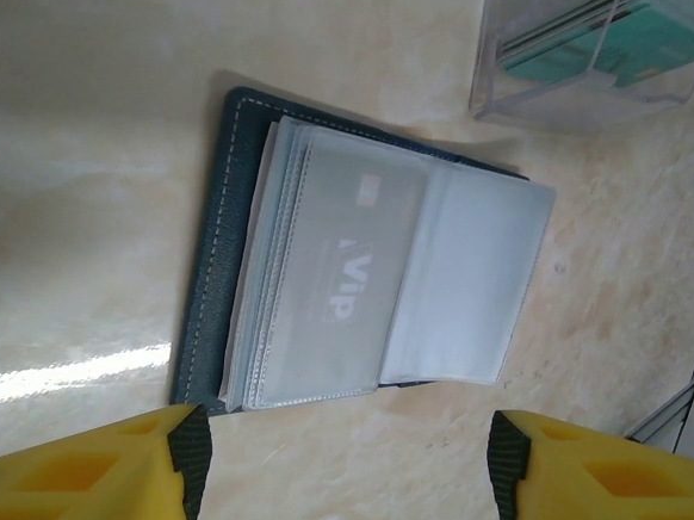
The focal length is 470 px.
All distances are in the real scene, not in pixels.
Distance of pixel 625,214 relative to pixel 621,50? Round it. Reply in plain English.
Going straight from pixel 621,50 to pixel 625,214 covers 18 centimetres.

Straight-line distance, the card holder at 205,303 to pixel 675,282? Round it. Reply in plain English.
Measured in 3D, the distance from the card holder at 205,303 to pixel 675,282 is 47 centimetres.

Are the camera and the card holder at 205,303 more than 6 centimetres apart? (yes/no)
Yes

